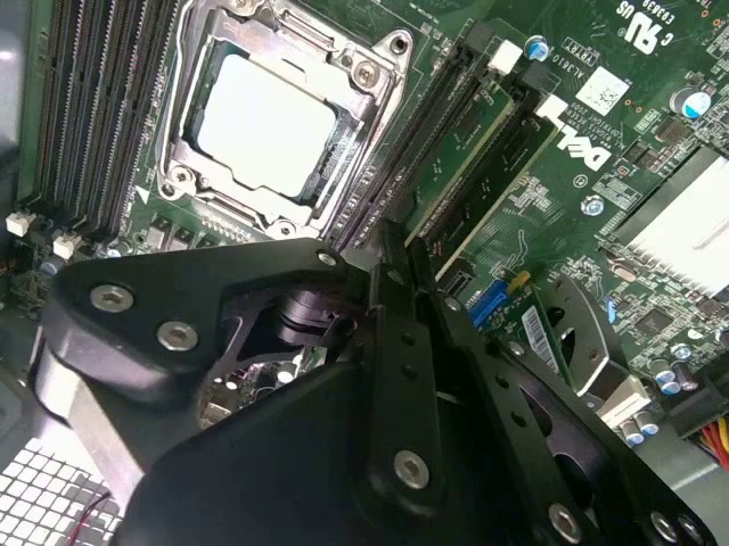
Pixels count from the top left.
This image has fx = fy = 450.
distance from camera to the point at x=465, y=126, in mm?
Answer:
155 millimeters
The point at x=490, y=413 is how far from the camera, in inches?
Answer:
3.3 inches
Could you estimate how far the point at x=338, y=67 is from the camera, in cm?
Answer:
15.1 centimeters
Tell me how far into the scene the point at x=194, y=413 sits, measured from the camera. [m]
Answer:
0.072 meters
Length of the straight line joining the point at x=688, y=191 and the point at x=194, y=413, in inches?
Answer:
6.5 inches
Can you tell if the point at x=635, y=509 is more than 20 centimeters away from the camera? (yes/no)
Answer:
no
